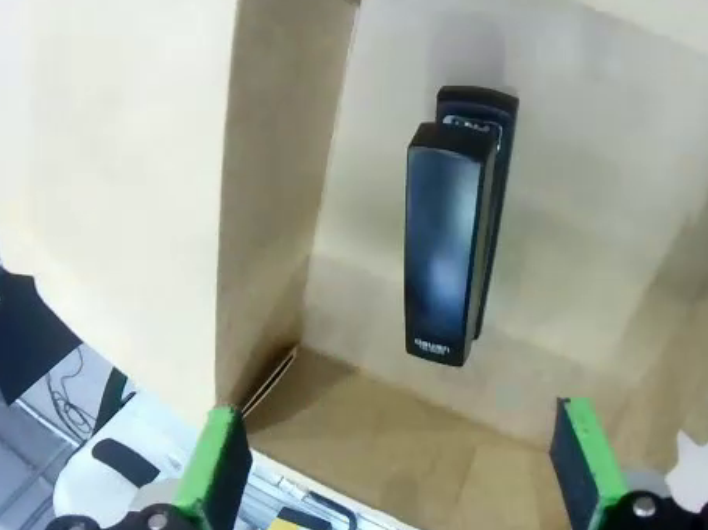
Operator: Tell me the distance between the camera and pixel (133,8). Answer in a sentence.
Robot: The camera sees pixel (133,8) at a depth of 17.5 centimeters.
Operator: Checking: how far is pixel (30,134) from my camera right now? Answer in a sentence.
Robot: In camera coordinates, pixel (30,134) has a depth of 25.2 centimeters.
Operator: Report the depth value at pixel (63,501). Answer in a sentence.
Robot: The camera's distance to pixel (63,501) comes out to 35.6 centimeters.
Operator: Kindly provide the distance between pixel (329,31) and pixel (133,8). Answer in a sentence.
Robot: Going straight from pixel (329,31) to pixel (133,8) covers 7.7 centimeters.
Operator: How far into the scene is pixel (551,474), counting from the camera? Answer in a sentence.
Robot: The camera is separated from pixel (551,474) by 28.4 centimeters.
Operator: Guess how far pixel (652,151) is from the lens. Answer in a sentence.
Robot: Pixel (652,151) has a depth from the camera of 20.2 centimeters.
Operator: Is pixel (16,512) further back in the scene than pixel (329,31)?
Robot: Yes.
